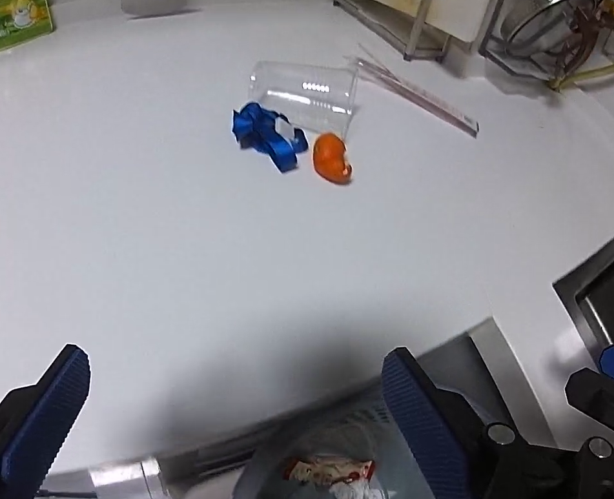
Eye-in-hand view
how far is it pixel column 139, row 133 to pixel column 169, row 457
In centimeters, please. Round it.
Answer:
27
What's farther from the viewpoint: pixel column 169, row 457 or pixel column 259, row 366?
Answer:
pixel column 259, row 366
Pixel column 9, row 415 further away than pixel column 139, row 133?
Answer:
no
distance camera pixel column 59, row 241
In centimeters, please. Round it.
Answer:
24
